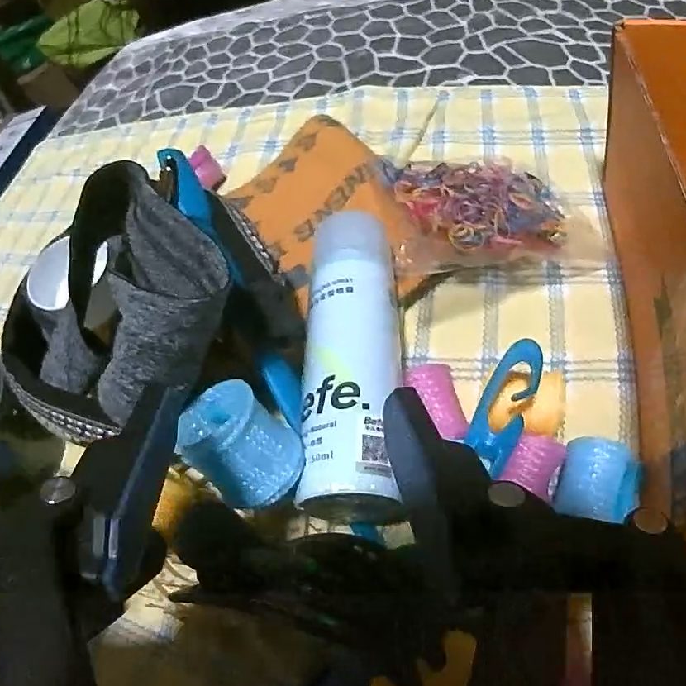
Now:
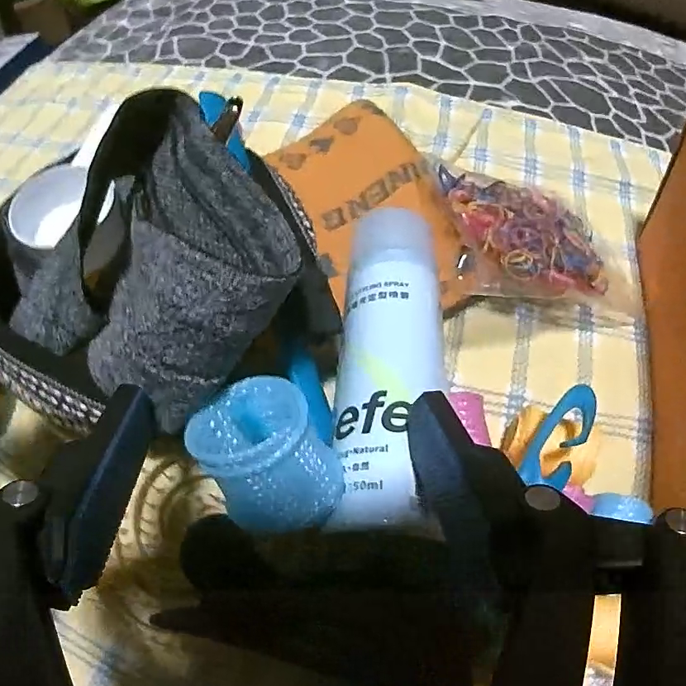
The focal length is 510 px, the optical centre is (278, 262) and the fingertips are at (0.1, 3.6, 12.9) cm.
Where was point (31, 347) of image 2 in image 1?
[57, 392]
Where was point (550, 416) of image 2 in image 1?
[496, 374]
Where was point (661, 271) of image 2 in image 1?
[620, 212]
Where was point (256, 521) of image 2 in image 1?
[235, 497]
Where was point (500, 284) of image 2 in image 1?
[449, 259]
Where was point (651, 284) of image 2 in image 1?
[616, 226]
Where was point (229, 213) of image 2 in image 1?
[180, 253]
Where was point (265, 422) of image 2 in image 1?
[229, 415]
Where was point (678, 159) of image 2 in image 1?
[613, 99]
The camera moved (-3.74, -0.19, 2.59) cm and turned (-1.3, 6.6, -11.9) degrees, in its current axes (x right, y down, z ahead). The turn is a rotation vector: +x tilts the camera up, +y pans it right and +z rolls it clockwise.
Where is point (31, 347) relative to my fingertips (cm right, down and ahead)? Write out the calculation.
Match in image 1: (57, 392)
Lens distortion: too large to triangulate
Depth by eye ≈ 14.1 cm
Right of the camera ≈ -7.5 cm
Down from the camera ≈ 2.6 cm
Offset = (right, down, depth) − fingertips = (-7.5, 2.6, 14.1) − (0.1, 3.6, 12.9) = (-7.6, -1.0, 1.2) cm
Is that point where the fingertips would close? no
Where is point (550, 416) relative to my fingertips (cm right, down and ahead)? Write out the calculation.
Match in image 1: (496, 374)
Lens distortion: too large to triangulate
Depth by eye ≈ 13.0 cm
Right of the camera ≈ 8.0 cm
Down from the camera ≈ 4.5 cm
Offset = (right, down, depth) − fingertips = (8.0, 4.5, 13.0) − (0.1, 3.6, 12.9) = (7.9, 0.9, 0.1) cm
Is that point where the fingertips would close? no
